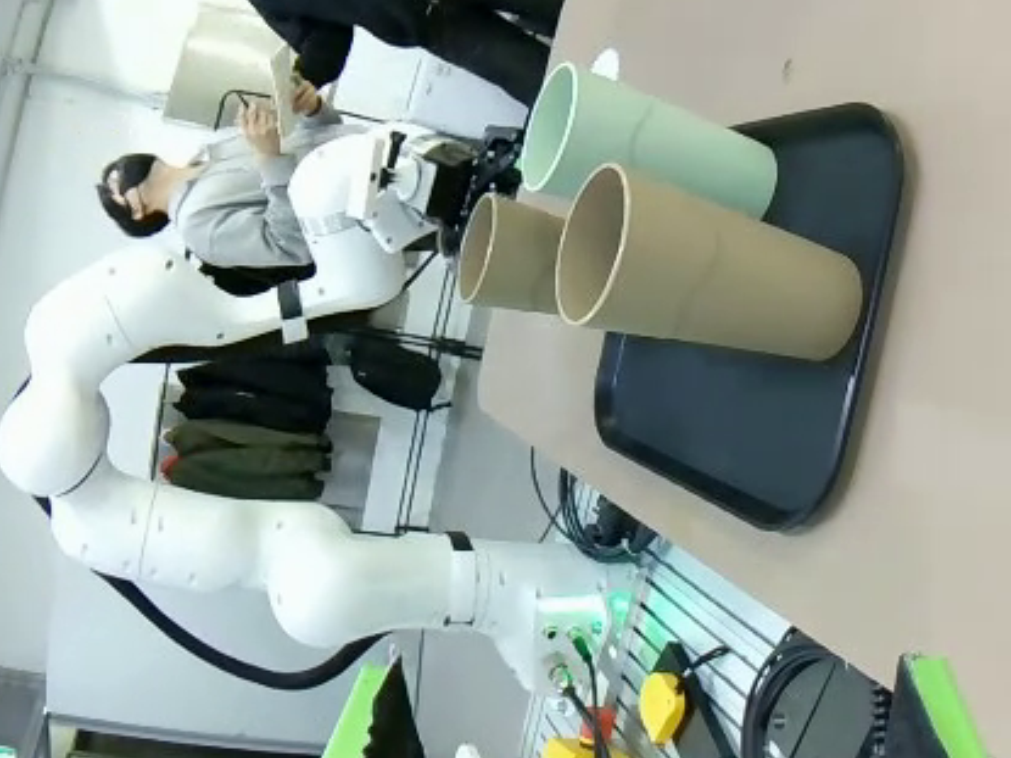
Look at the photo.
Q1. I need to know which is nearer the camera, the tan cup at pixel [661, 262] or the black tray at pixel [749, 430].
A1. the tan cup

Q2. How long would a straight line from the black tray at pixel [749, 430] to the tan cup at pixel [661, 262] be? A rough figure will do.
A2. 186 mm

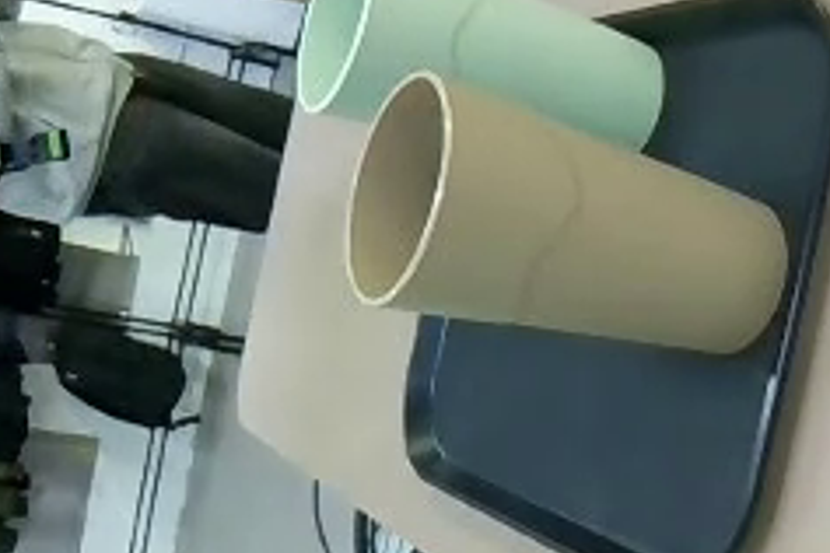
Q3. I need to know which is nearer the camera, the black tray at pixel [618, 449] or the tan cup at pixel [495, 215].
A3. the tan cup

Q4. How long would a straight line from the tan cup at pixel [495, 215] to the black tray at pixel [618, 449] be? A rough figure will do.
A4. 190 mm

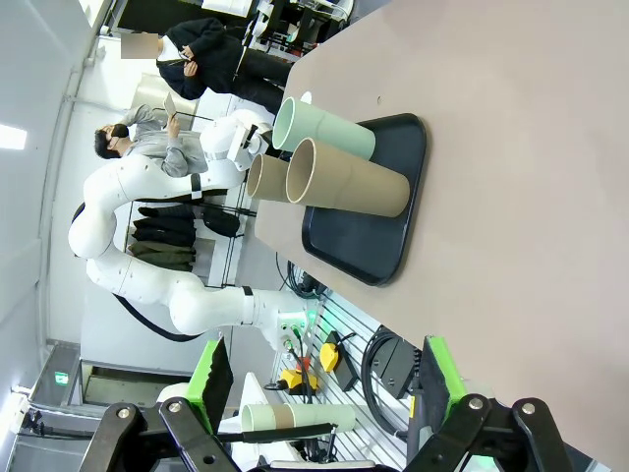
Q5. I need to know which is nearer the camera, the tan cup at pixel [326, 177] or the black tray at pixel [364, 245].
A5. the tan cup

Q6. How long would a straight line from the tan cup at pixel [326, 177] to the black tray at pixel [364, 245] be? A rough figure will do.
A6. 188 mm

